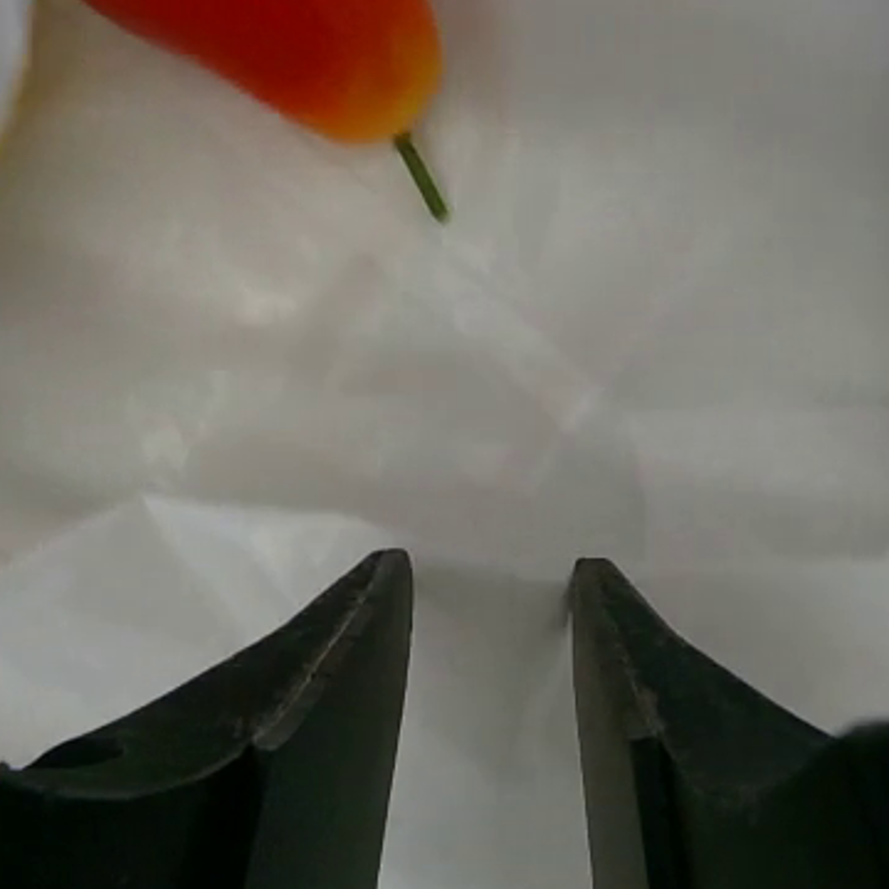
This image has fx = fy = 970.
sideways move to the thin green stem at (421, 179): Left 2 cm.
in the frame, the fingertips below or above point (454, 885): Above.
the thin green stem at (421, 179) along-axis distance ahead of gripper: 10 cm.
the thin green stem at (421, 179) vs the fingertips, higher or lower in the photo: Higher.
